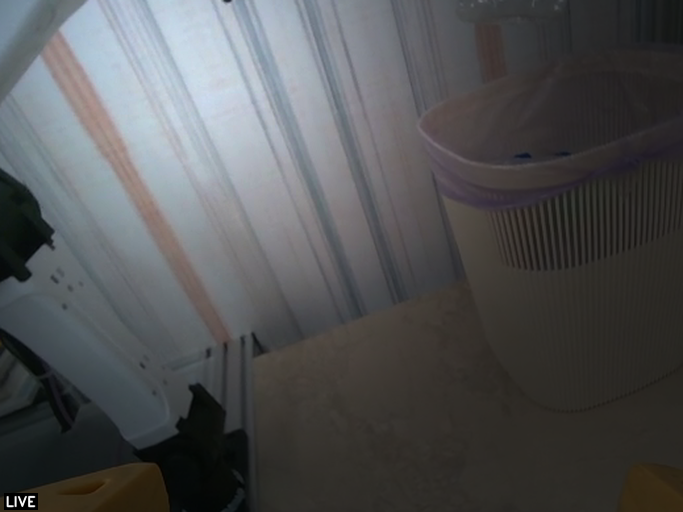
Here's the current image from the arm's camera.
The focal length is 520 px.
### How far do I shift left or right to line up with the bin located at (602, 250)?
17.4cm to the right.

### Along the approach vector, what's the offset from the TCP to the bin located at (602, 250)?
33.7cm.

